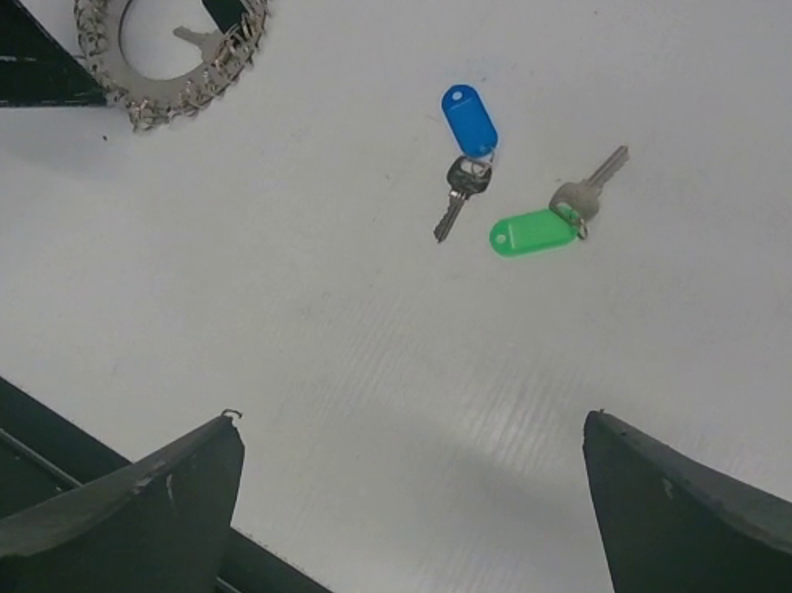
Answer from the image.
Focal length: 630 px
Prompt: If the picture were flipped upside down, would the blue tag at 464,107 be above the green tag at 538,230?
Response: no

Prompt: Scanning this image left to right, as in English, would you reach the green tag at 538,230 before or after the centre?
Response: after

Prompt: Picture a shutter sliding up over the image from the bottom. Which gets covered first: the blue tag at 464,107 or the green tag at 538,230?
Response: the green tag

